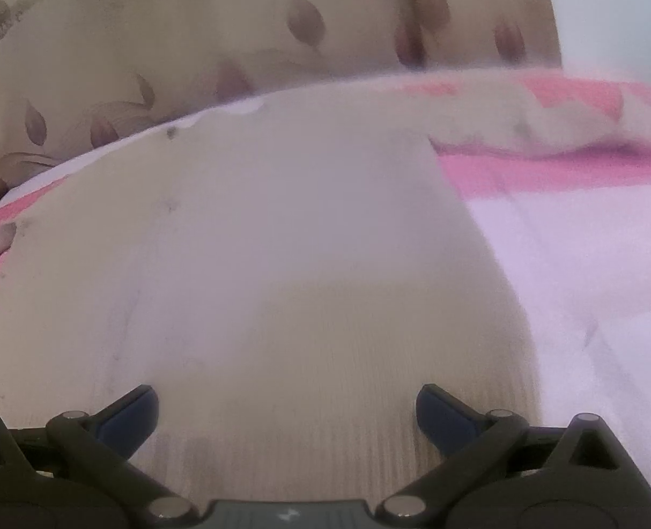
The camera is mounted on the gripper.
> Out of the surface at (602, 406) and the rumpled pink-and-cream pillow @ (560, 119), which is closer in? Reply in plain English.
Measured from the camera, the closer of the surface at (602, 406) and the rumpled pink-and-cream pillow @ (560, 119) is the surface at (602, 406).
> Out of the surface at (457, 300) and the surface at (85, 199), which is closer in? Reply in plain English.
Measured from the camera, the closer of the surface at (457, 300) and the surface at (85, 199) is the surface at (457, 300).
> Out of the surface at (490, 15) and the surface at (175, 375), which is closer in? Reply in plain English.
Measured from the camera, the closer of the surface at (490, 15) and the surface at (175, 375) is the surface at (175, 375).
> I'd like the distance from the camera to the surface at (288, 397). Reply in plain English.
In this image, the depth of the surface at (288, 397) is roughly 16.3cm.
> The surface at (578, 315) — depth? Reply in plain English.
The image puts the surface at (578, 315) at a depth of 17.0cm.
